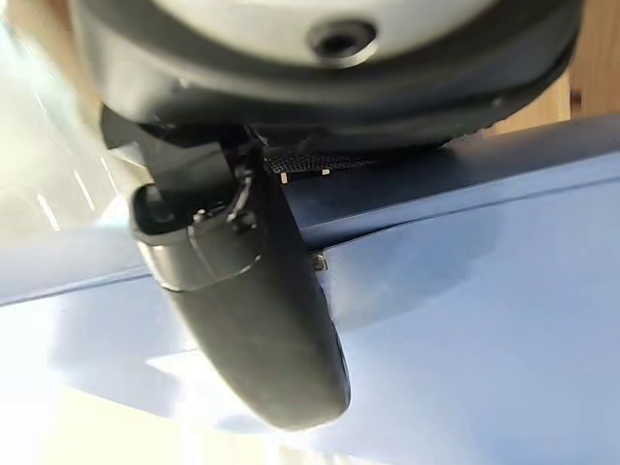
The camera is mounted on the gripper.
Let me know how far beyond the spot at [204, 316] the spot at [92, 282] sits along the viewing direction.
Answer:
Looks like 3.8 cm.
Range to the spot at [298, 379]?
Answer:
It's 8.0 cm away.
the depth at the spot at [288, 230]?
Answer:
6.8 cm or so.
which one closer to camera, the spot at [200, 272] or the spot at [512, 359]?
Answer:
The closer one is the spot at [200, 272].
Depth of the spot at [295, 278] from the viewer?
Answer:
About 6.9 cm.
